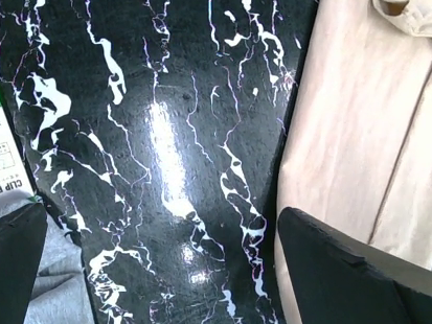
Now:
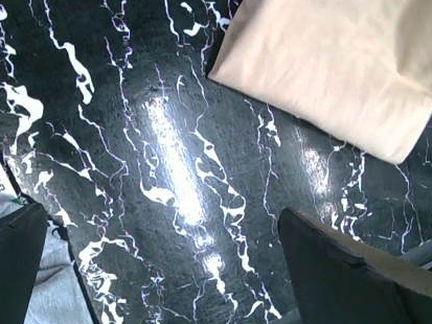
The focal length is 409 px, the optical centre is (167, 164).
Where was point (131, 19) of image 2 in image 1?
[172, 21]
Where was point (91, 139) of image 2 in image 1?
[117, 142]
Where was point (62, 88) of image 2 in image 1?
[93, 85]
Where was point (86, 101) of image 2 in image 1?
[116, 102]
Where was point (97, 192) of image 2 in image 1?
[117, 199]
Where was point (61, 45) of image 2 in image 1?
[97, 40]
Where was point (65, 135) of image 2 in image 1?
[90, 135]
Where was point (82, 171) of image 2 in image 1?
[103, 175]
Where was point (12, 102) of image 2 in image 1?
[39, 95]
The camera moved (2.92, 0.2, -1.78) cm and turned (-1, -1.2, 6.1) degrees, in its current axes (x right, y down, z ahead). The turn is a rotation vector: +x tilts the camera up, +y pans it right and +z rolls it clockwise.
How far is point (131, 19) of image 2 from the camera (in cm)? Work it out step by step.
Match in image 1: (172, 21)
Lens distortion: small
Corrected for the turn = (172, 21) rotated by (1, 1.2, -6.1) degrees = (165, 13)
Parallax in x = 165 − 131 = 34 px
Pixels from centre = 165 − 167 = -2 px
Depth = (focal length × move right − pixels from centre × move ahead) ÷ parallax = (409 × 2.92 − (-2) × (-1.78)) ÷ 34 = (1194.28 − 3.56) ÷ 34 = 1190.72 ÷ 34 = 35.0 cm
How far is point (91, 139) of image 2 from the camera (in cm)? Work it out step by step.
Match in image 1: (117, 142)
Lens distortion: small
Corrected for the turn = (117, 142) rotated by (1, 1.2, -6.1) degrees = (123, 140)
Parallax in x = 123 − 91 = 32 px
Pixels from centre = 123 − 167 = -44 px
Depth = (focal length × move right − pixels from centre × move ahead) ÷ parallax = (409 × 2.92 − (-44) × (-1.78)) ÷ 32 = (1194.28 − 78.32) ÷ 32 = 1115.96 ÷ 32 = 34.9 cm
